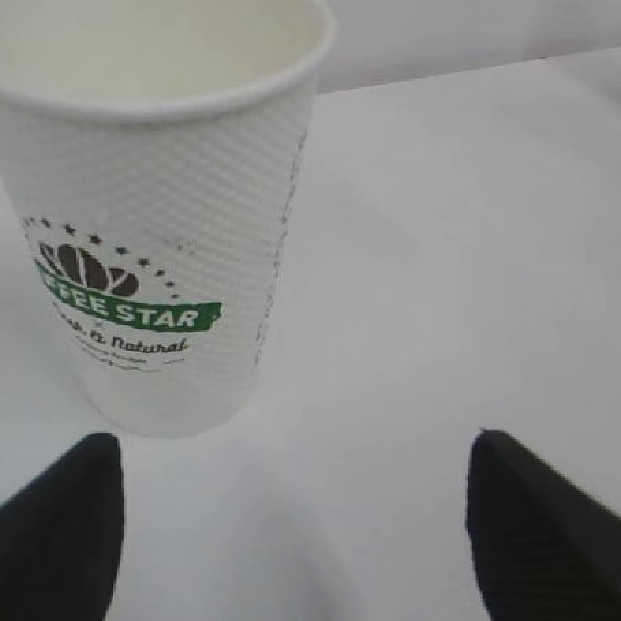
(1) How far must the end effector move forward until its tips are level with the paper cup at (x=149, y=232)?
Solution: 0.035 meters along the approach axis.
(2) Horizontal alignment with the paper cup at (x=149, y=232) requires moving which way, left or right?
Solution: Left, that's it.
